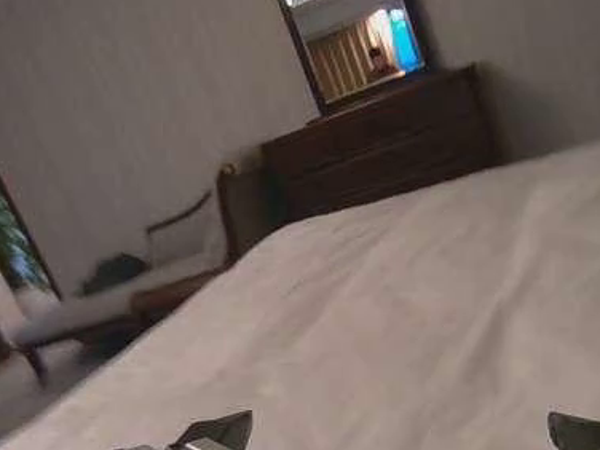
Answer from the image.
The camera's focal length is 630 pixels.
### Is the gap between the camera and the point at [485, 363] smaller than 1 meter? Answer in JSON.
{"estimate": true}

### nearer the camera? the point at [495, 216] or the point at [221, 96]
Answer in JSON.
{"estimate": "point at [495, 216]"}

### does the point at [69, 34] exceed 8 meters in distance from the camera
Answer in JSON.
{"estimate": false}

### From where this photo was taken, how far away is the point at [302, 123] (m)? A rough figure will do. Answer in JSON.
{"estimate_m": 3.7}

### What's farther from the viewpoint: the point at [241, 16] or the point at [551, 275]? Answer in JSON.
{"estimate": "point at [241, 16]"}

